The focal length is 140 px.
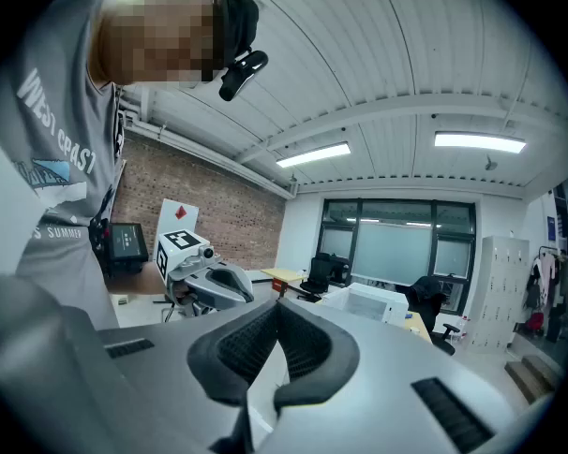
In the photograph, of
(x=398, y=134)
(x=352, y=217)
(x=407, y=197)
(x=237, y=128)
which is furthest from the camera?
(x=352, y=217)

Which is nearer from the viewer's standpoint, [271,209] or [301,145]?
[301,145]

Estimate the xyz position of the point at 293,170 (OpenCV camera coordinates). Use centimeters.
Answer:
(23.6, -133.3, 322.7)

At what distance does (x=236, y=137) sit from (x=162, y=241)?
268.2cm

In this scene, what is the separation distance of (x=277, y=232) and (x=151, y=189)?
324.3cm

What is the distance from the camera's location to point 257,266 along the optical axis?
370.6 cm

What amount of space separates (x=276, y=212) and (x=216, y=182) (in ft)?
6.196

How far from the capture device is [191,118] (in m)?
1.700

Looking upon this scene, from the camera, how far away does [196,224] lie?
2466 mm

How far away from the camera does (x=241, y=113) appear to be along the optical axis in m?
1.653

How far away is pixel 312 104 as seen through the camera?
1.378 meters

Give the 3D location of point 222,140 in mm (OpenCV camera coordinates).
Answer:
(-1167, -1664, 2353)

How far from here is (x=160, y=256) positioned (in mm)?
192

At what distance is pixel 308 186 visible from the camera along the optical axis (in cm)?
381.5

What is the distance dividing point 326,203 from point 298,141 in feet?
6.980

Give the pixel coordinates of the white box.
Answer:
(371,302)

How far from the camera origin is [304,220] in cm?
387.7

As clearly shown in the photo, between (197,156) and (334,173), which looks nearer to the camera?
(197,156)
